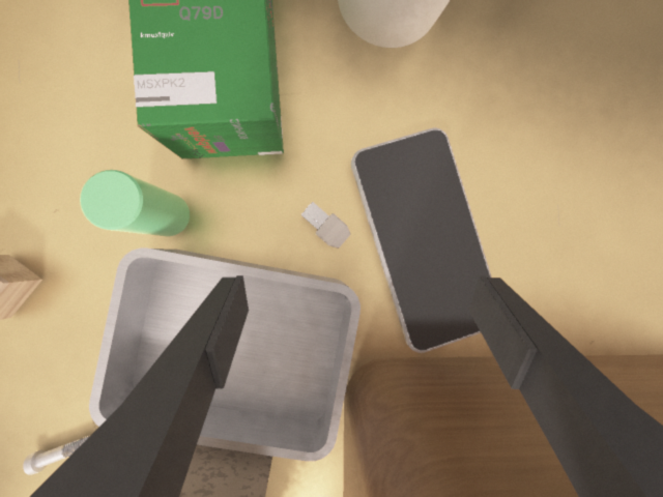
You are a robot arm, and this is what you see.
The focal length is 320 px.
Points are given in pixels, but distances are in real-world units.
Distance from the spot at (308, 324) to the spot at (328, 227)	6.7 cm
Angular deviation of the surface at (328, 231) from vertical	90°
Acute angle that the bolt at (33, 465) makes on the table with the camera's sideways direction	20°
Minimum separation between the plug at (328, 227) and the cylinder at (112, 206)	7.5 cm
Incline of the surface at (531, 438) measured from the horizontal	90°
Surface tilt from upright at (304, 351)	90°
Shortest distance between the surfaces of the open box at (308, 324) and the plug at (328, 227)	2.1 cm
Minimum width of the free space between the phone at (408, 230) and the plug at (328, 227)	1.5 cm
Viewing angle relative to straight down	4°
